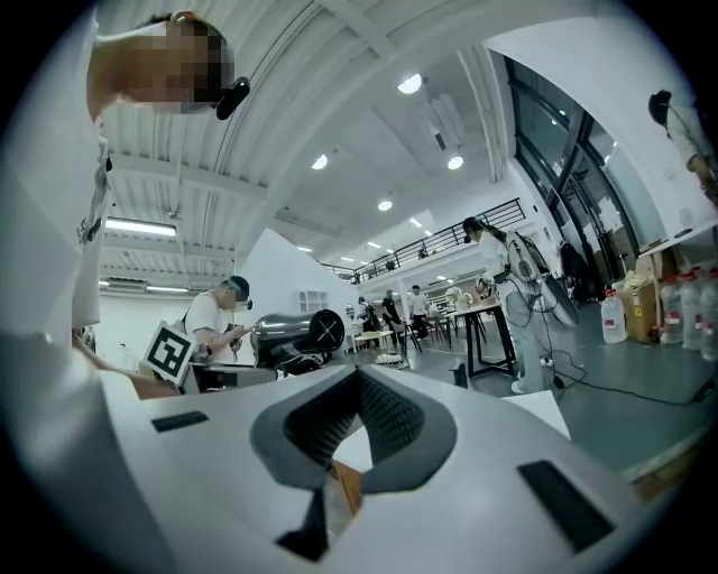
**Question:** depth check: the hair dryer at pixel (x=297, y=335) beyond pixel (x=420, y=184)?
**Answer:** nope

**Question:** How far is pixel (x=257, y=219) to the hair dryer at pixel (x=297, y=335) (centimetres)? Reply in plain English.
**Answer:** The Euclidean distance from pixel (x=257, y=219) to the hair dryer at pixel (x=297, y=335) measures 240.1 centimetres.

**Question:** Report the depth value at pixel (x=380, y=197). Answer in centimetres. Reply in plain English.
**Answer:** The estimated depth of pixel (x=380, y=197) from the camera is 689.7 centimetres.

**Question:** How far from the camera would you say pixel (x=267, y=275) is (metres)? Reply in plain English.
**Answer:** Along the camera's viewing axis, pixel (x=267, y=275) is 3.449 metres out.

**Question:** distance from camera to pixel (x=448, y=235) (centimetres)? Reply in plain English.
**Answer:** From where the picture was taken, pixel (x=448, y=235) is about 634.8 centimetres away.

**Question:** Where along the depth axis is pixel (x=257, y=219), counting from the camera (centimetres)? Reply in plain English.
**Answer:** The estimated depth of pixel (x=257, y=219) from the camera is 199.8 centimetres.

